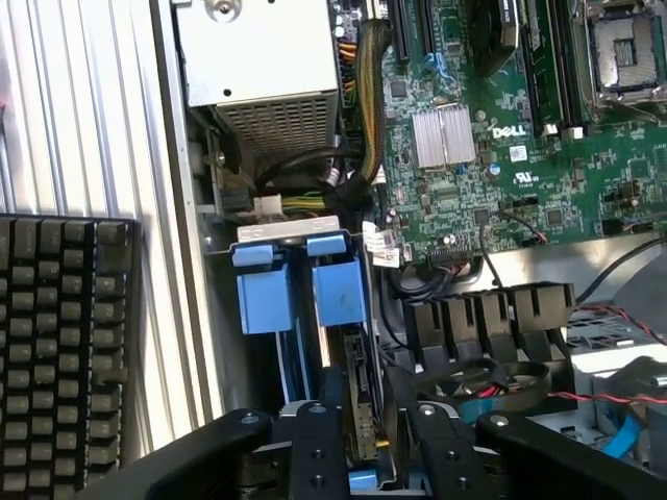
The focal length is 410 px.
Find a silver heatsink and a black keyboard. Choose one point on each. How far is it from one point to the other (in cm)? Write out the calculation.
Silver heatsink: pixel (443, 129), depth ~ 31.2 cm
Black keyboard: pixel (68, 270), depth ~ 30.2 cm
Gap across the image ~ 30.1 cm
Depth gap = 31.2 - 30.2 = 1.0 cm
Distance = sqrt(gap across the image**2 + depth gap**2) = sqrt(30.1**2 + 1.0**2) = 30.1 cm
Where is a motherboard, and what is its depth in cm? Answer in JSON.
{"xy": [524, 104], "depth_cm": 32.3}
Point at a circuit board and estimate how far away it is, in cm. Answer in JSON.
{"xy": [568, 177], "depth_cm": 32.4}
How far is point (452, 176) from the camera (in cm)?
32.1
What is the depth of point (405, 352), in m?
0.244
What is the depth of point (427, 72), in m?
0.321
